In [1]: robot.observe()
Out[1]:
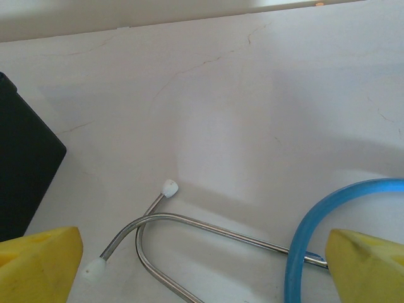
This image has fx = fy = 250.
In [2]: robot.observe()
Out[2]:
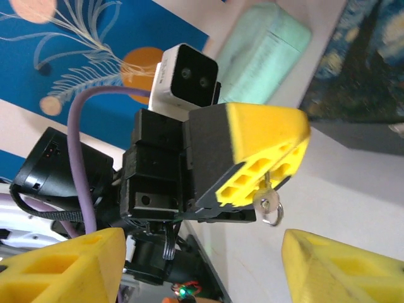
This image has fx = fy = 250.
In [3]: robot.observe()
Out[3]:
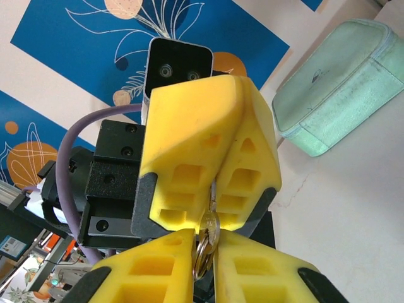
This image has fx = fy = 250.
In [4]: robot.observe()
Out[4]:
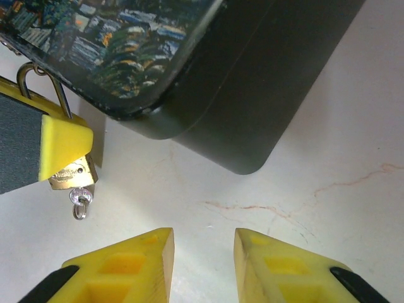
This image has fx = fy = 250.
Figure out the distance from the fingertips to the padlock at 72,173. about 10.8 centimetres
